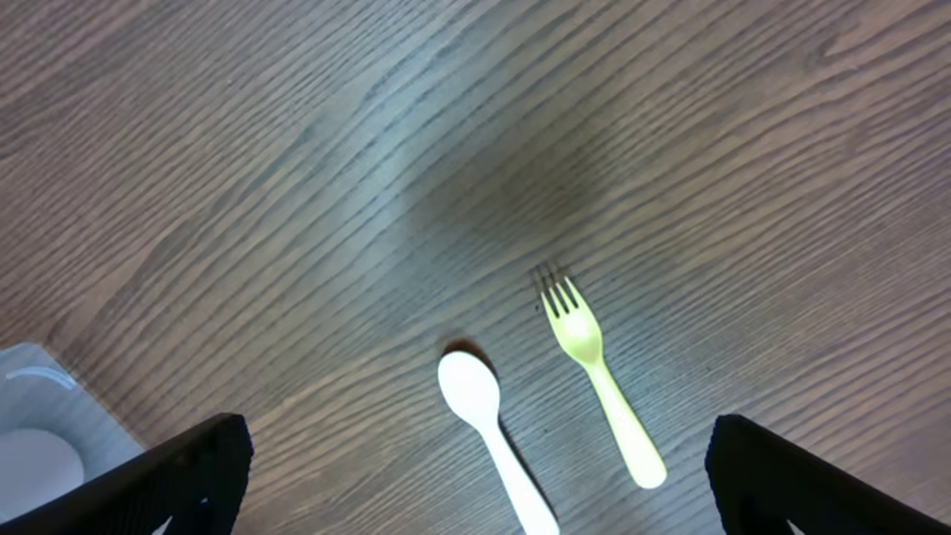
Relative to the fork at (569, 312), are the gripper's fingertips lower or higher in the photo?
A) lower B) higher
A) lower

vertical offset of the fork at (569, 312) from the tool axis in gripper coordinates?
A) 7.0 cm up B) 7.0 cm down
B) 7.0 cm down

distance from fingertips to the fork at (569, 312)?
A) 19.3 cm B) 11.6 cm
A) 19.3 cm

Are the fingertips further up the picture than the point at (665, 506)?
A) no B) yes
B) yes

